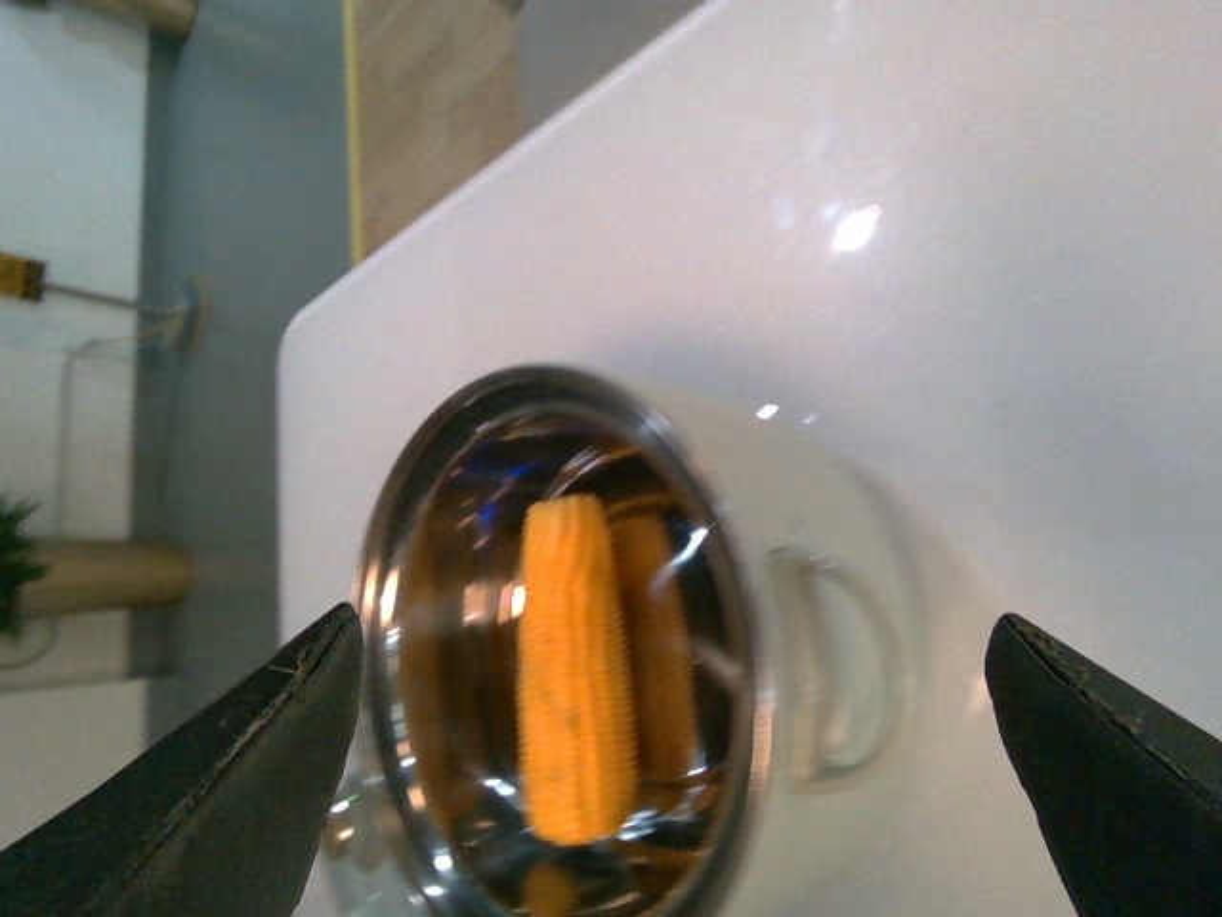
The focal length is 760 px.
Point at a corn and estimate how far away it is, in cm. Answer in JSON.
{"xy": [575, 688], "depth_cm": 31.7}
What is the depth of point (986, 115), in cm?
36.0
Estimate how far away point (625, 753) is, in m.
0.321
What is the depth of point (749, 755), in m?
0.226
